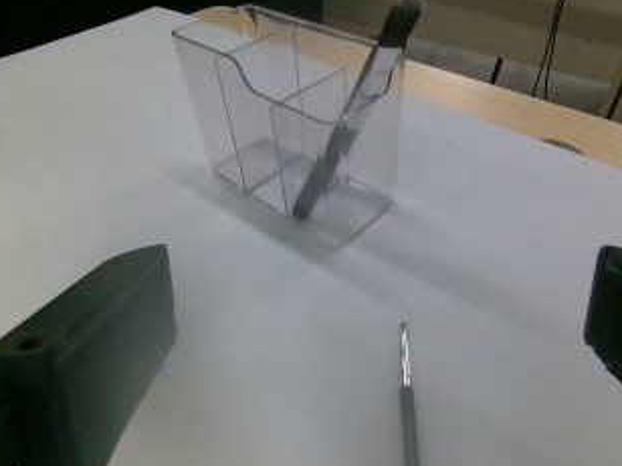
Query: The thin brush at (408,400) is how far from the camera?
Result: 19 cm
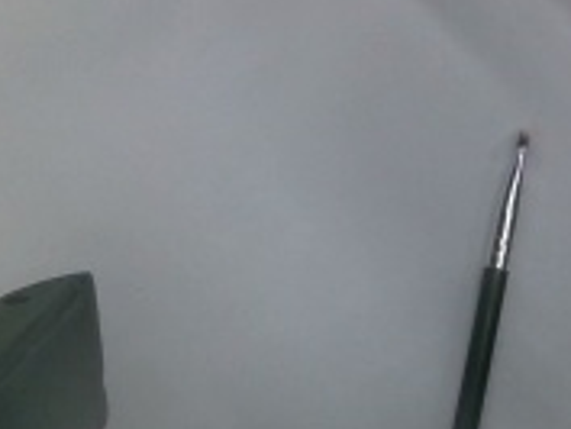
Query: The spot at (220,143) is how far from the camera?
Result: 18 cm
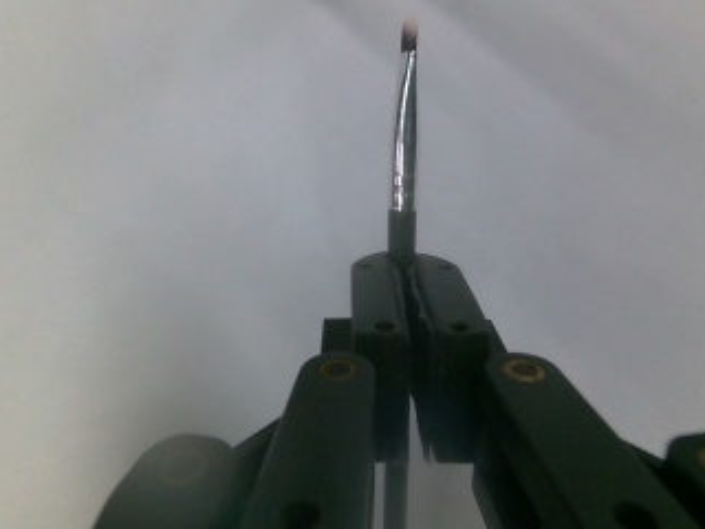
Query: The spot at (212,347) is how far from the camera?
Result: 16 cm
